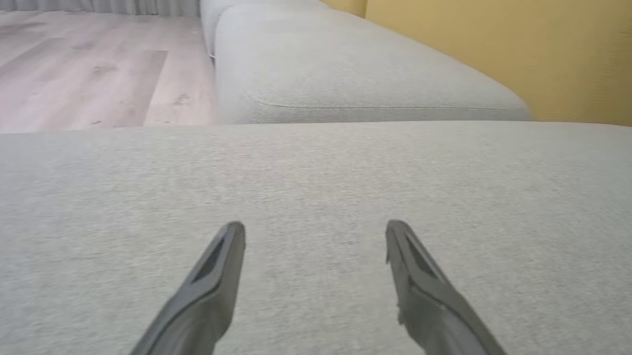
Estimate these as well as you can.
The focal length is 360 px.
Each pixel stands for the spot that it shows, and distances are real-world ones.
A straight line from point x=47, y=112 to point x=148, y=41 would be 4.0 feet long.
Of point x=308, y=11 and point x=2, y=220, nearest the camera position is point x=2, y=220.
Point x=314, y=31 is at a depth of 2.9 feet.
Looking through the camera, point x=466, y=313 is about 0.2 feet away.
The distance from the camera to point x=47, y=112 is 4.1 feet.
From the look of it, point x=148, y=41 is 7.5 feet from the camera.
